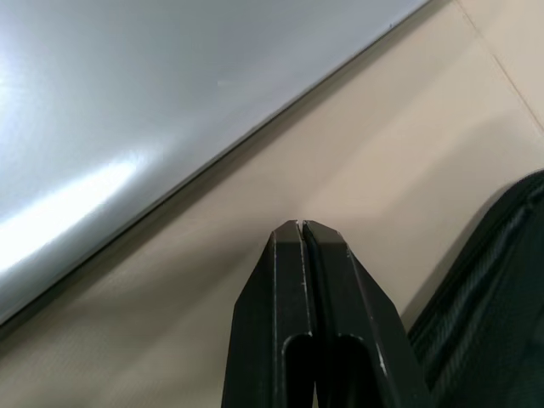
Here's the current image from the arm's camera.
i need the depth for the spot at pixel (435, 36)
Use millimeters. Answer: The spot at pixel (435, 36) sits about 138 millimeters away.
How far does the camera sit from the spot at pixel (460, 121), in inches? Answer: Estimated at 5.3 inches.
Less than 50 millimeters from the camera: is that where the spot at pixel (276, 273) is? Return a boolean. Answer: False
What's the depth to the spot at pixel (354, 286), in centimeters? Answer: 6.6 centimeters.
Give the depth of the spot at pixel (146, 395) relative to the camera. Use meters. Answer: 0.079 meters from the camera.
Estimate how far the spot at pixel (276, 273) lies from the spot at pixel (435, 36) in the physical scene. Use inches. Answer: Roughly 5.1 inches in a straight line.
